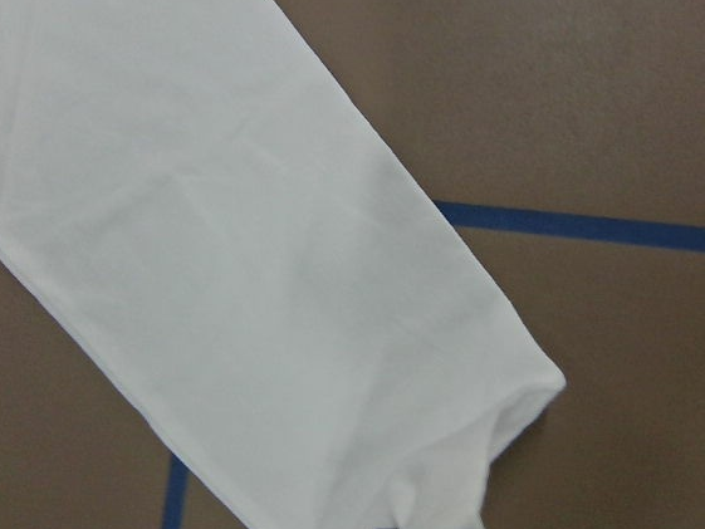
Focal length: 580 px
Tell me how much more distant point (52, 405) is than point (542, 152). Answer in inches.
about 1.7 inches
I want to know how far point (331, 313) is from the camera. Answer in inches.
about 10.4 inches
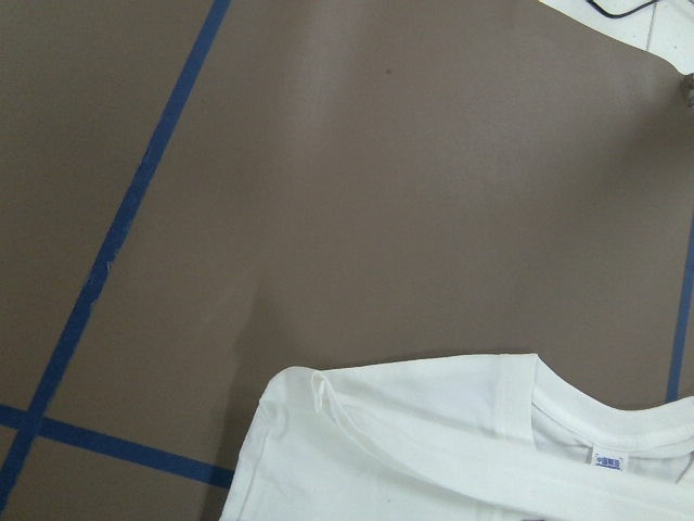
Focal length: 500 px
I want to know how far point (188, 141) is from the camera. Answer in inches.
about 12.4 inches
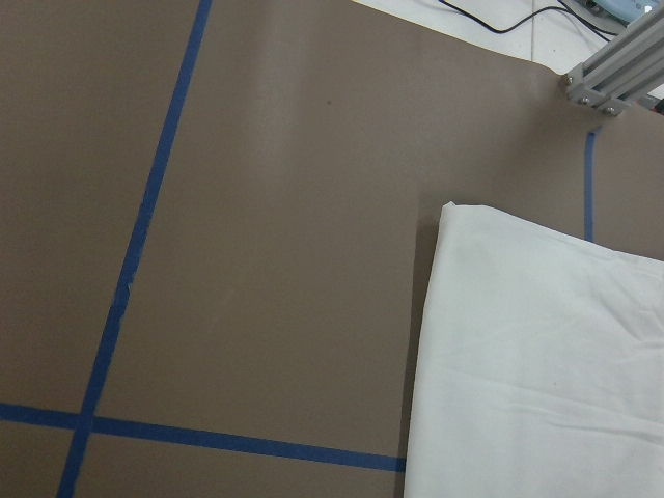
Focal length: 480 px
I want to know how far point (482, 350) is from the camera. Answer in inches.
about 16.0 inches
